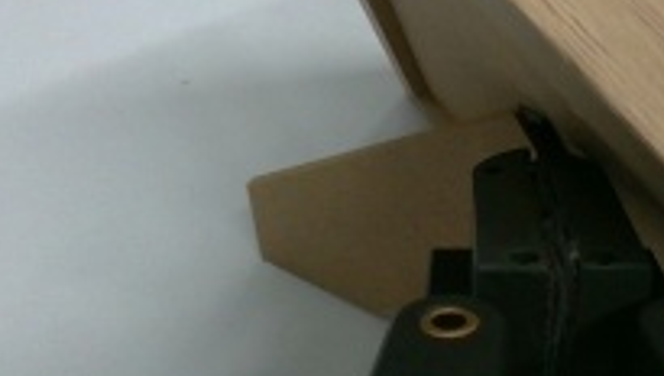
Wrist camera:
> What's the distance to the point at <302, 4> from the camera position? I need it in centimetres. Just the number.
22.2
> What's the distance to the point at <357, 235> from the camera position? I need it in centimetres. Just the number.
14.7
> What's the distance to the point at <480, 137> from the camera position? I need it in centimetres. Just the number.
10.4
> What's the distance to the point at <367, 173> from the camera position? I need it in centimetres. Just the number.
13.1
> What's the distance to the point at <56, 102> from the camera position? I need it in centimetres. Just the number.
20.1
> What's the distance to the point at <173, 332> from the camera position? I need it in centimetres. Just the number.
16.6
